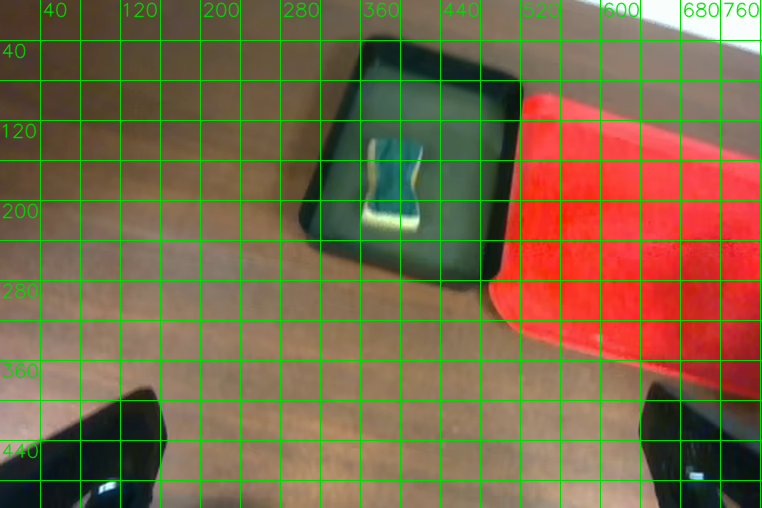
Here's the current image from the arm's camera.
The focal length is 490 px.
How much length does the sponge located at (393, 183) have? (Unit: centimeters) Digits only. 9.3
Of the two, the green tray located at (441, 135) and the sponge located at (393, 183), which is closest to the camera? sponge
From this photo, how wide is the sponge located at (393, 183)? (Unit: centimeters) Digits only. 4.5
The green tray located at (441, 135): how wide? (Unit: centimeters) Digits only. 19.4
